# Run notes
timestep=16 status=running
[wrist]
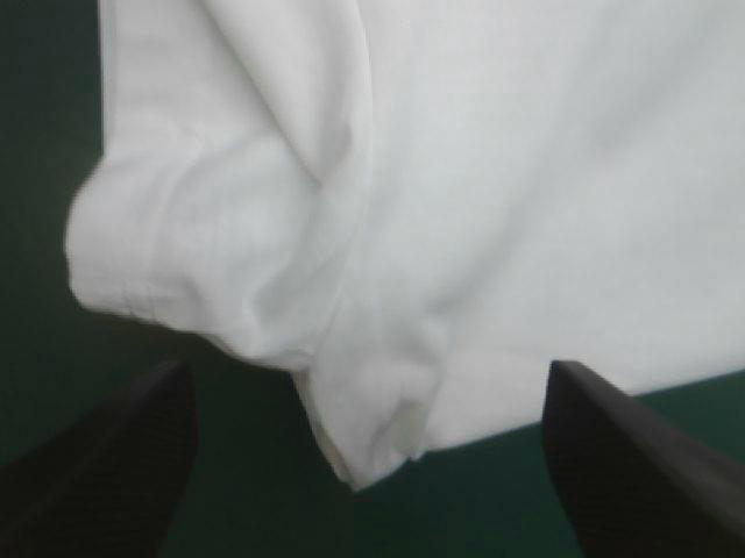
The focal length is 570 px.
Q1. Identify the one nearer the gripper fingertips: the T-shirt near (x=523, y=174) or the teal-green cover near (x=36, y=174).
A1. The T-shirt.

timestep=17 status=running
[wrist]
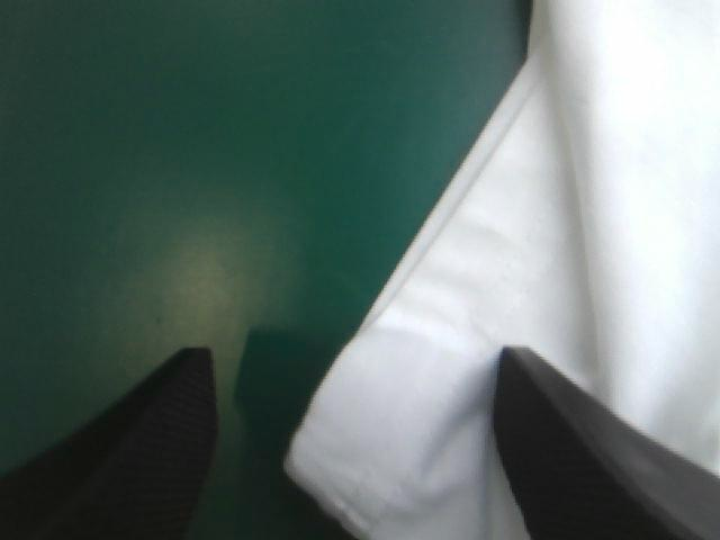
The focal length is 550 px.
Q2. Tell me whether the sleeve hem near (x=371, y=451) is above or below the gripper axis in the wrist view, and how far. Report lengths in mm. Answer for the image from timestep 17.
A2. 16 millimeters down.

